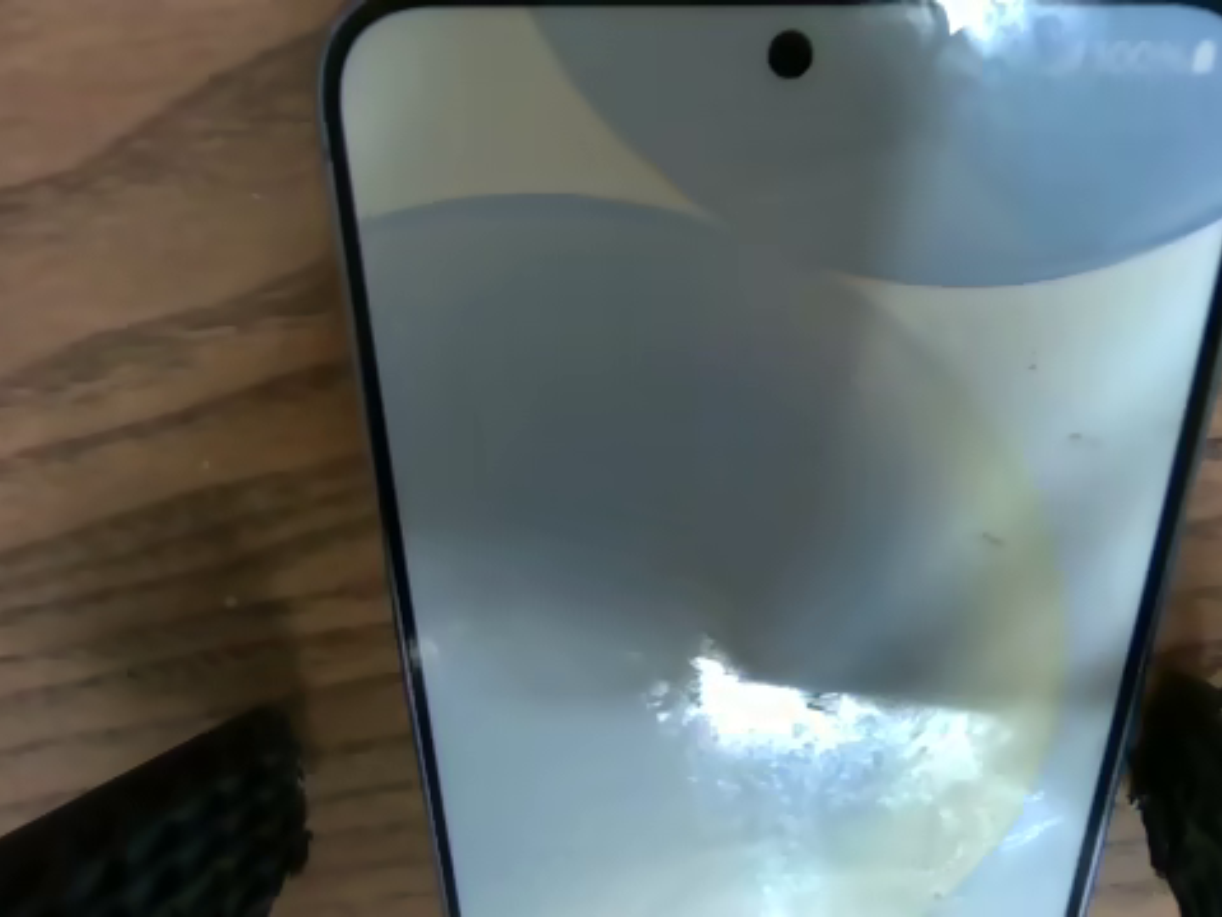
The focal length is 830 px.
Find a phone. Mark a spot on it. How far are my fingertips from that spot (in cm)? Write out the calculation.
Where the fingertips would meet: pixel (691, 753), depth ≈ 9.5 cm
Phone: pixel (772, 459), depth ≈ 7.5 cm
Ahead = object depth - fingertip depth = 7.5 - 9.5 = -2.0 cm
Right of the fingertips ≈ 0.8 cm
Down from the fingertips ≈ -3.4 cm
Distance = √(ahead² + right² + down²) = √((-2.0)² + 0.8² + (-3.4)²) = 4.0 cm
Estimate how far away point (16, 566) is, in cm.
9.3
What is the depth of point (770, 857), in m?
0.09
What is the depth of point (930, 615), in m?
0.08
